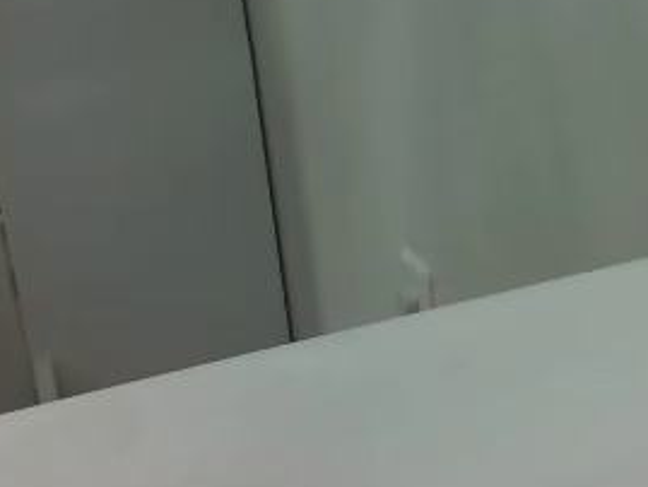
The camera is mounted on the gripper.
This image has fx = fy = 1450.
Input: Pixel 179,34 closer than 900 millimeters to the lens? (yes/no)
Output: no
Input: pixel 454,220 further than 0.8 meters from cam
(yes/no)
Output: yes
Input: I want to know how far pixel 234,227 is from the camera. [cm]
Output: 224.2 centimeters
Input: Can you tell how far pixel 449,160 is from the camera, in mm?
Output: 1521 millimeters
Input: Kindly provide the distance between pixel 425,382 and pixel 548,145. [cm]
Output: 63.5 centimeters
